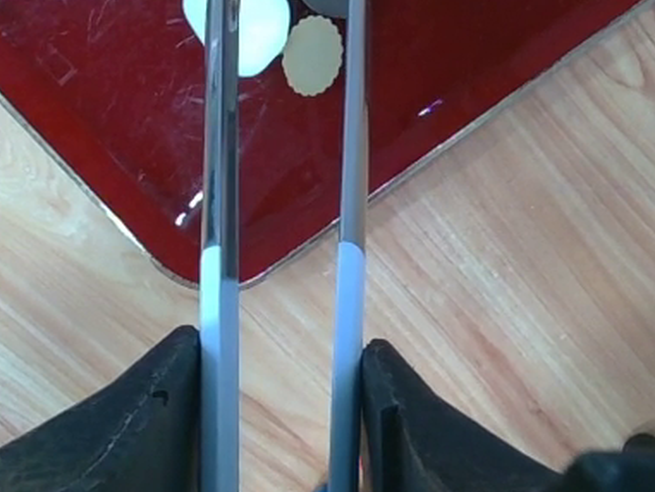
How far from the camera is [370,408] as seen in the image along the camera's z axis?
0.116 meters

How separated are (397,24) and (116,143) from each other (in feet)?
0.362

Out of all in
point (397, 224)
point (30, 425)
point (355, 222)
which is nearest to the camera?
point (355, 222)

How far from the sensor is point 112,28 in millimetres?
255

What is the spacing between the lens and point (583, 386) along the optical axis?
31.0cm

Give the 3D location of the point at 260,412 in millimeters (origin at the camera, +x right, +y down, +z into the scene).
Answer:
(-29, 72, 320)

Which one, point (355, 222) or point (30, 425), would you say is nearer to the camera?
point (355, 222)

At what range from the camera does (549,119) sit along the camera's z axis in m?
0.266

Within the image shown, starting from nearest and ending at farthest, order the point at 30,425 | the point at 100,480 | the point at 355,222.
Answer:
the point at 100,480, the point at 355,222, the point at 30,425

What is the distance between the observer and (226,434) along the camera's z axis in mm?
130

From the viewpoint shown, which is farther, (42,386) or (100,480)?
(42,386)

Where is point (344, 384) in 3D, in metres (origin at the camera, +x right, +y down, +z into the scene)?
(0.003, 0.025, 0.133)

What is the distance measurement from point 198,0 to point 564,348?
195 mm

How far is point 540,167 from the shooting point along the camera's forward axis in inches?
10.76

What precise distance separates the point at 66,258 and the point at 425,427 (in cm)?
23.4

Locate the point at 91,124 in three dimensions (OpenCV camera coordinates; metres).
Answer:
(-0.086, -0.044, 0.269)

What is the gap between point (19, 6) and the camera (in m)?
0.253

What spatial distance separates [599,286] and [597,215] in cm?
3.0

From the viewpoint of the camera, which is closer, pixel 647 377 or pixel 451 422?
pixel 451 422

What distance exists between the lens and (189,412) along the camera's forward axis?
0.432ft

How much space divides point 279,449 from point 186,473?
206 millimetres

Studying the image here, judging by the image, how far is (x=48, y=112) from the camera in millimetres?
264

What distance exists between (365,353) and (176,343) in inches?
1.39
